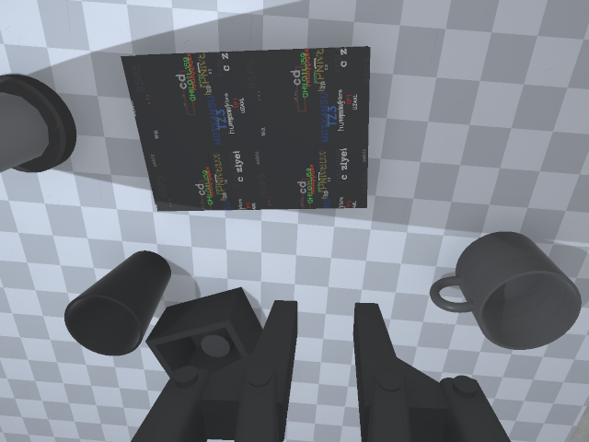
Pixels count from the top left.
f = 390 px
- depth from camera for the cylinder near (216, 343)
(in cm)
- 45.0 centimeters
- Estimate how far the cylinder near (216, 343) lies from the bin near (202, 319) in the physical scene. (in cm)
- 4.7 centimeters
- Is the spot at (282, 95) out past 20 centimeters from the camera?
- yes
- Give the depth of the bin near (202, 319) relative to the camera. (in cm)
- 42.0 centimeters
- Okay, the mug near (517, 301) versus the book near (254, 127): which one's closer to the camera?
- the book
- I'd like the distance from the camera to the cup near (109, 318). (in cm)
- 41.3 centimeters
